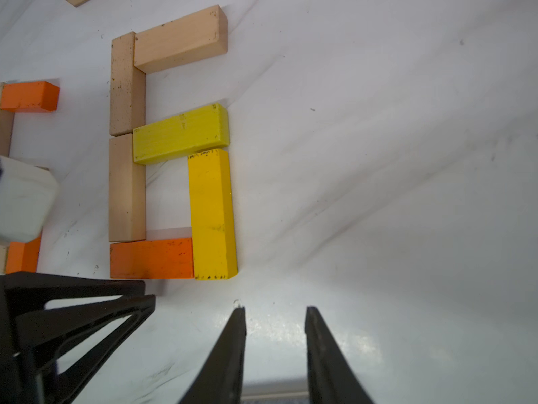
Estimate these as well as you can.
the yellow block at (210, 182) up/down from approach axis (gripper frame): 0.018 m up.
finger-to-orange block at (163, 258) gap: 0.125 m.
the yellow block at (210, 182) forward separation from the jaw tips along the gripper's pointing direction: 0.095 m.
